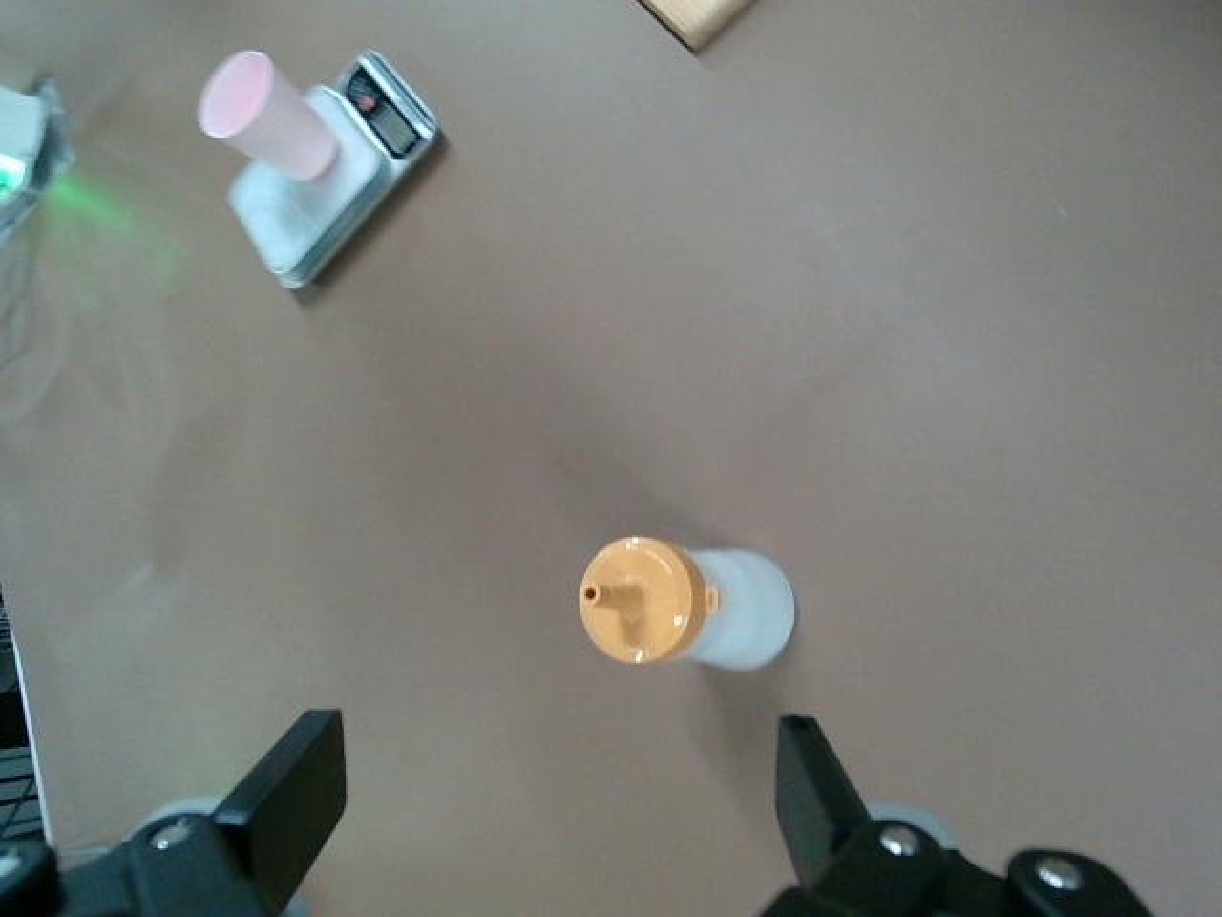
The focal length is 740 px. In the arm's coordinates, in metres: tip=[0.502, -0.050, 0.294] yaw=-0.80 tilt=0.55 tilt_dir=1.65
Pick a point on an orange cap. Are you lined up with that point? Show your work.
Orange cap: at (646, 600)
Spot straight below the gripper: (815, 664)
Gap right in the picture ~ -0.038 m
Gap up in the picture ~ 0.034 m
Picture right, in the arm's axes = (cos(yaw), sin(yaw)) = (cos(-0.80), sin(-0.80)) = (0.697, -0.717)
Picture up, in the arm's axes = (-sin(yaw), cos(yaw)) = (0.717, 0.697)
Move = gap right * picture right + gap up * picture up = -0.038 * (0.697, -0.717) + 0.034 * (0.717, 0.697) = (-0.002, 0.051) m
Target = tip + move = (0.502, -0.050) + (-0.002, 0.051) = (0.500, 0.001) m
Distance to move = sqrt((-0.002)**2 + 0.051**2) = 0.051 m
Lined up (within 0.02 m)? 0.051 >= 0.02, so no
